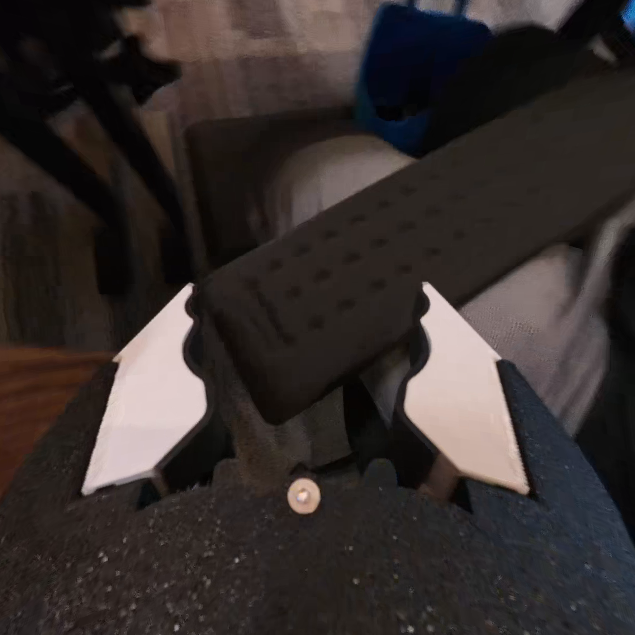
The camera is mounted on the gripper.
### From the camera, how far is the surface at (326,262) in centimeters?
17.7

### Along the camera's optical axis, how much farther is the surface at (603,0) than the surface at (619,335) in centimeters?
37.5

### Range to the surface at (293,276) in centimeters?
17.4

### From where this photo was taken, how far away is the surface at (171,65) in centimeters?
20.1

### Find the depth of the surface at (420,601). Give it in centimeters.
4.1

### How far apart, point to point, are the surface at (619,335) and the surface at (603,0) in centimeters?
81.3

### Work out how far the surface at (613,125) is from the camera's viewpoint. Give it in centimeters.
22.6

